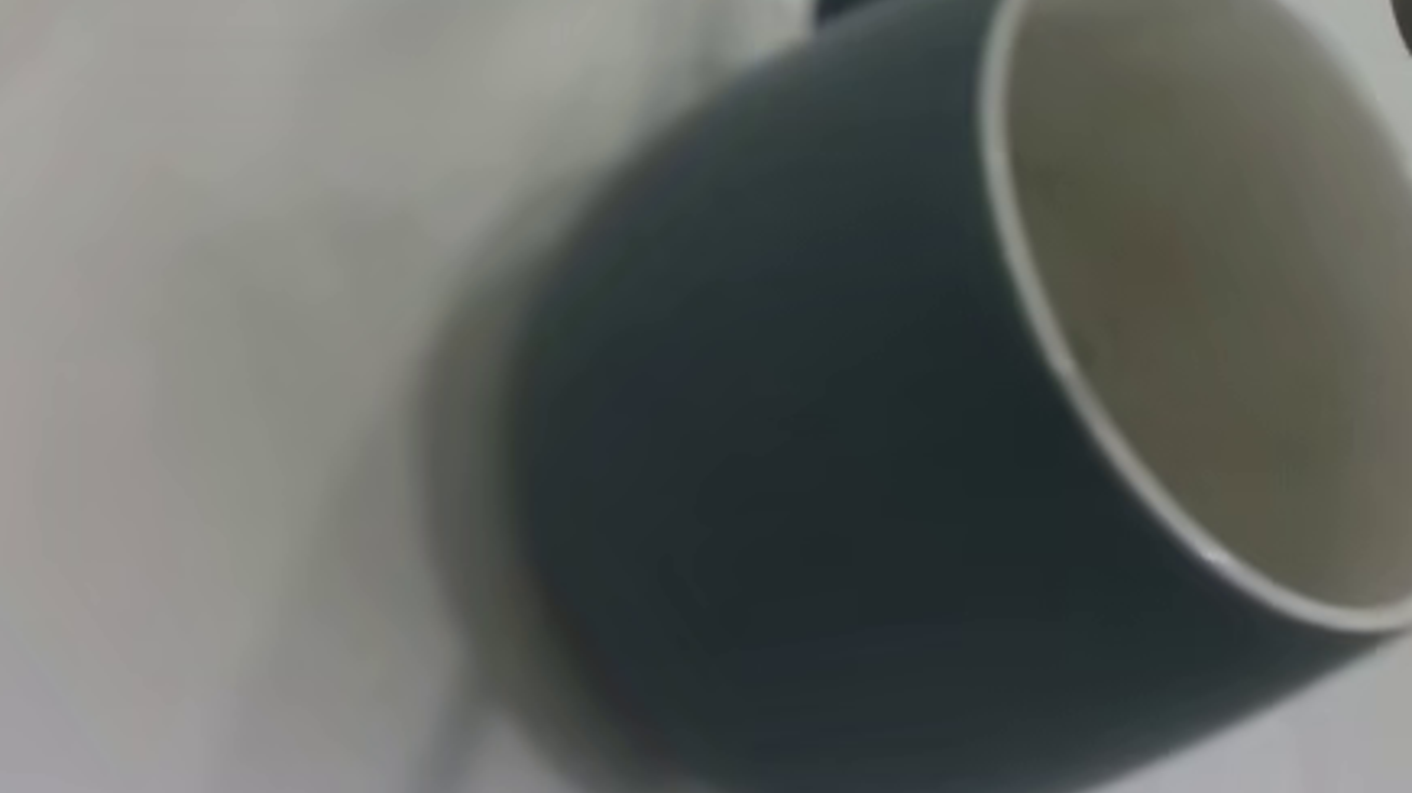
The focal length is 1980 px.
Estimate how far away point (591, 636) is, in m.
0.231
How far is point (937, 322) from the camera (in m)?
0.181
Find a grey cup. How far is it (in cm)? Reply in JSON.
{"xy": [830, 425], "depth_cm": 19.2}
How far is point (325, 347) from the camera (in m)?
0.232
